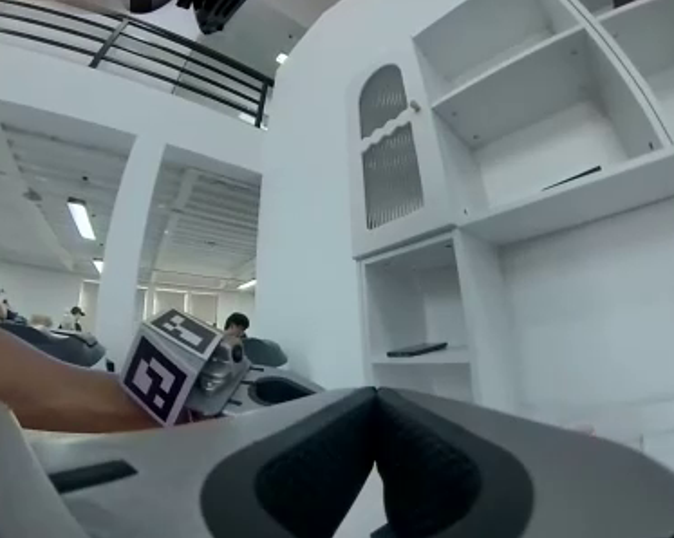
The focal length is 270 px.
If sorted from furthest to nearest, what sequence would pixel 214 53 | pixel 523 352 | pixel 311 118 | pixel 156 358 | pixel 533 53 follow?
pixel 214 53, pixel 311 118, pixel 523 352, pixel 533 53, pixel 156 358

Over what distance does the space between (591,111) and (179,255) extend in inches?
188.69

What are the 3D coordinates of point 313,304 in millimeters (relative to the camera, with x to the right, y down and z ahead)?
(-108, 161, 1254)

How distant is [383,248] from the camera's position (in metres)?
0.610

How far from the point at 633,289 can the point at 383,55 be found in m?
0.911

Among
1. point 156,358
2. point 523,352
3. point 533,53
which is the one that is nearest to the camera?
point 156,358

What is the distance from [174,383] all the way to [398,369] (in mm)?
554

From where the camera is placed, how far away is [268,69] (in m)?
2.973

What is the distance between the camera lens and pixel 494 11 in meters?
0.484

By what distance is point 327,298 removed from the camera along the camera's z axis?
3.836 feet

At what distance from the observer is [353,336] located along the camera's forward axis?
101.7 cm

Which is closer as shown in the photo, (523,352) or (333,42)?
(523,352)

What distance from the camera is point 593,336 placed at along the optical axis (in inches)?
16.62

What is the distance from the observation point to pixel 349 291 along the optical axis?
106.1 cm

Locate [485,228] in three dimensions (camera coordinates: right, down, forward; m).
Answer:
(0.291, -0.078, 0.485)

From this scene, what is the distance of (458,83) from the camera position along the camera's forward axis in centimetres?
70.8

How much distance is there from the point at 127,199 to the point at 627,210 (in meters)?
2.169

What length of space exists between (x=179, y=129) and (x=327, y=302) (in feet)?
5.267

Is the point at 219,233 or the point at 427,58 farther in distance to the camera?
the point at 219,233

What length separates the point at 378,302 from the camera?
67.2 centimetres

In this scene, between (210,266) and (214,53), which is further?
(210,266)

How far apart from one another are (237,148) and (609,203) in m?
2.166

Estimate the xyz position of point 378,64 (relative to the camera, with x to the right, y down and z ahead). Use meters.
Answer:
(0.111, -0.636, 0.709)
